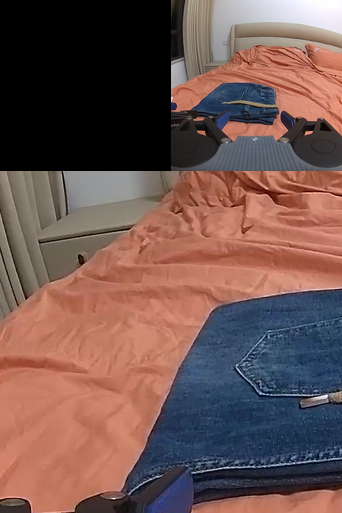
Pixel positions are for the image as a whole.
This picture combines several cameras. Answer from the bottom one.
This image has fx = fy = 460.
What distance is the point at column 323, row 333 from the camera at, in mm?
The depth is 438 millimeters.
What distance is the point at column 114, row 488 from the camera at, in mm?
The depth is 349 millimeters.
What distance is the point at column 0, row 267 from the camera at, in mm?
The depth is 1462 millimeters.
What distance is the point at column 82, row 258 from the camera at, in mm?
The depth is 1571 millimeters.
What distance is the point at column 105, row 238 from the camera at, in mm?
The depth is 1502 millimeters.
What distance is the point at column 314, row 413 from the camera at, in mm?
The depth is 337 millimeters.
